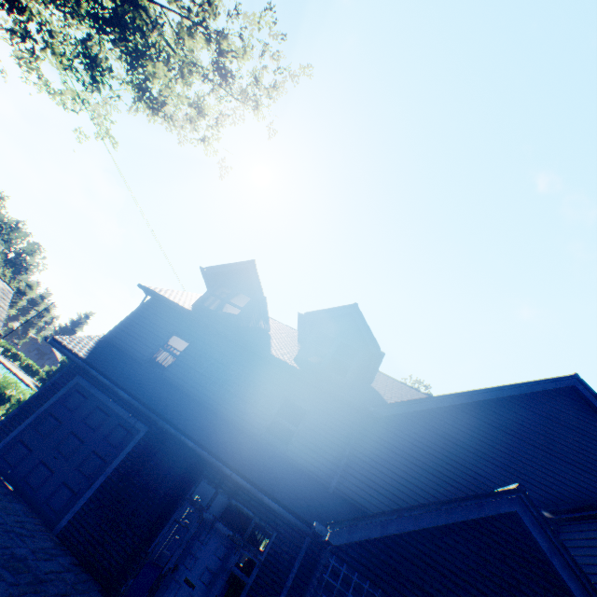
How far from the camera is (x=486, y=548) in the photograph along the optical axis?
5.43m

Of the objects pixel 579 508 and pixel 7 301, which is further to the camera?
pixel 7 301

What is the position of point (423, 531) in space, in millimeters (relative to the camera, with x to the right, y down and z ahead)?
(2334, 4361, 5594)

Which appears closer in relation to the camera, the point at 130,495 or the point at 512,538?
the point at 512,538

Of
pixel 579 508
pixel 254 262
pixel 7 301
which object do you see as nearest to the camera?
pixel 579 508

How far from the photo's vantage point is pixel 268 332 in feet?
45.3

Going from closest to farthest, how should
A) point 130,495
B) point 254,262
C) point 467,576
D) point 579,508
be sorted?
1. point 467,576
2. point 579,508
3. point 130,495
4. point 254,262

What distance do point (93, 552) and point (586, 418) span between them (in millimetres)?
14403

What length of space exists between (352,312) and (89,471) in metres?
9.68

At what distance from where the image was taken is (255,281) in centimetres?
1276

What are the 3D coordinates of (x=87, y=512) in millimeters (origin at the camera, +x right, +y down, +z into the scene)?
(-5535, 5609, 7820)

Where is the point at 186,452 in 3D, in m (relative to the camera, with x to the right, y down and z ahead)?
(-3.29, 4.52, 8.73)

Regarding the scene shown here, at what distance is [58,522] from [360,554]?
7794 millimetres

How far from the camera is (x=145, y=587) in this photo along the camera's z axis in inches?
330

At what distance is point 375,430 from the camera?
360 inches

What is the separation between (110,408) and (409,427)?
31.2ft

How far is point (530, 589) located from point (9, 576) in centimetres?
902

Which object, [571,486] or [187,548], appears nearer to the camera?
[187,548]

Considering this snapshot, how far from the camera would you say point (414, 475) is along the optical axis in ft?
27.5

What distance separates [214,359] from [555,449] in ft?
36.1

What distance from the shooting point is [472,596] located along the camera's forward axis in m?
5.04

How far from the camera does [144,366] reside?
10.4 m

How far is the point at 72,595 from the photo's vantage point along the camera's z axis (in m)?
5.92
